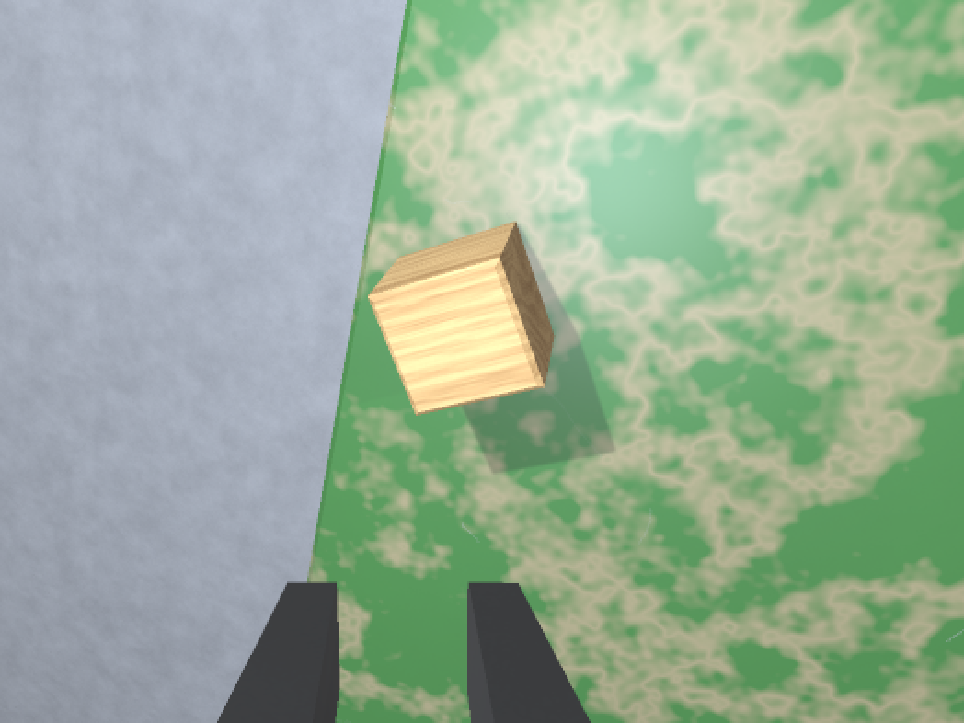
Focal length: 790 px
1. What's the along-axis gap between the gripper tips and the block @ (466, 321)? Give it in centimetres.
9.2 cm
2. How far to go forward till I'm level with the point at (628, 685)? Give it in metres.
0.148 m
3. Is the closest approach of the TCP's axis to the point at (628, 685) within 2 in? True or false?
False
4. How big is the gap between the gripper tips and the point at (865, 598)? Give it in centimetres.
19.1 cm
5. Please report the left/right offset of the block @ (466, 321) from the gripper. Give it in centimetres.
Right: 1.6 cm
